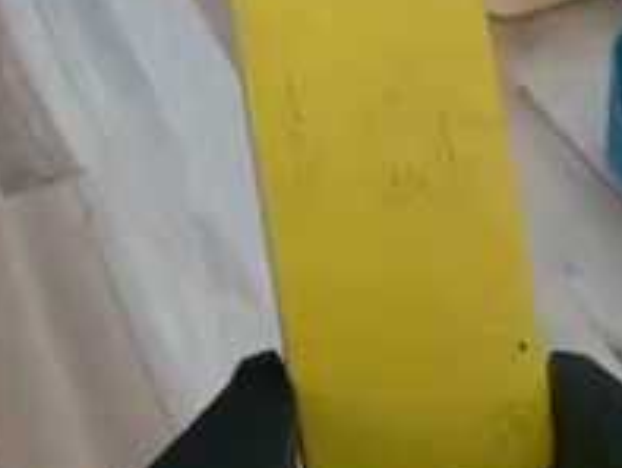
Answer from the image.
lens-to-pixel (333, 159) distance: 102 millimeters
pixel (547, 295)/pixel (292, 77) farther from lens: Pixel (547, 295)
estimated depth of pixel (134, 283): 443 millimeters
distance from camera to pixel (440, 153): 102 millimeters
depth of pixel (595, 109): 519 millimeters
